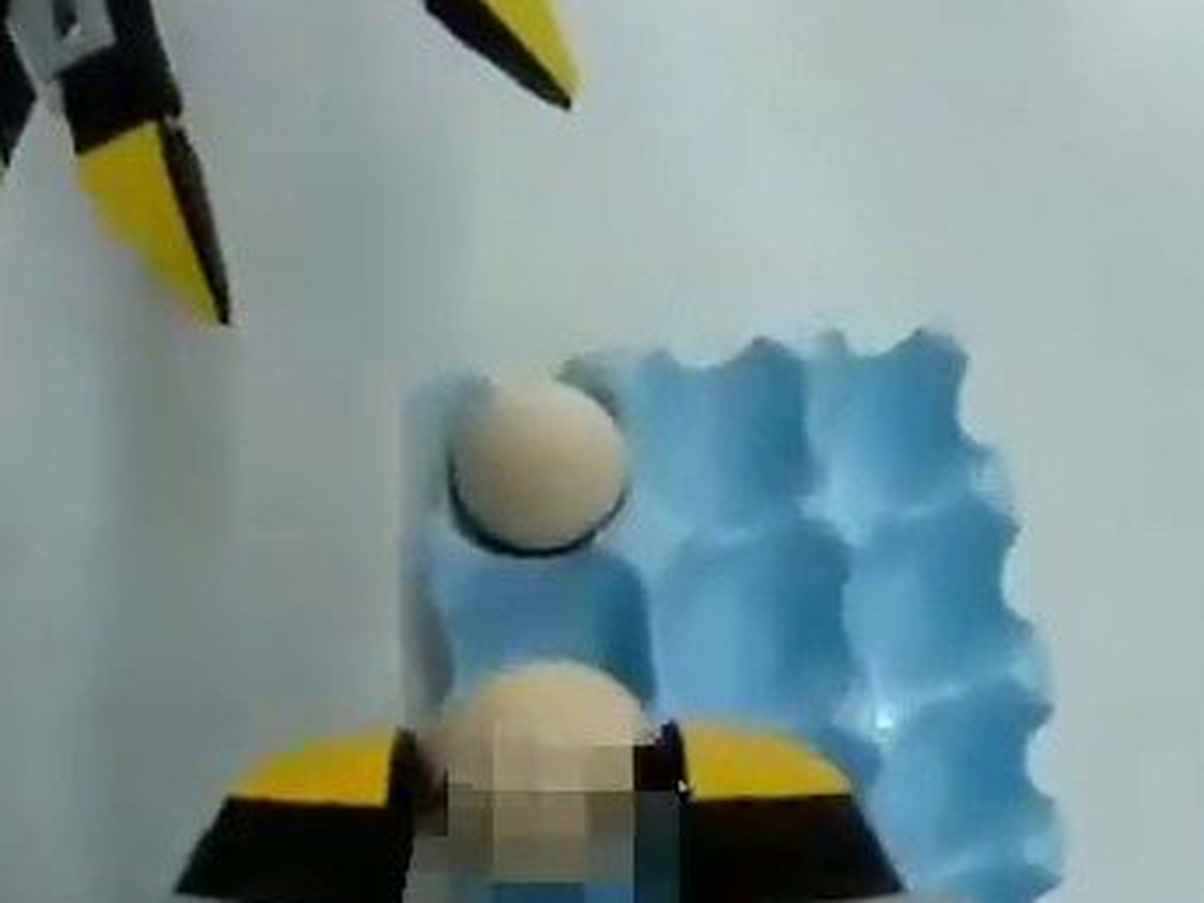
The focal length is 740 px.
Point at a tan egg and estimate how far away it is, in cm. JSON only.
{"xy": [540, 463], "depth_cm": 15.7}
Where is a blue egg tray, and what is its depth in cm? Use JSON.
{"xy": [796, 568], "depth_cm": 16.0}
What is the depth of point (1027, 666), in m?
0.138
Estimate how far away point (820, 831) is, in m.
0.070
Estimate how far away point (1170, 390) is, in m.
0.194
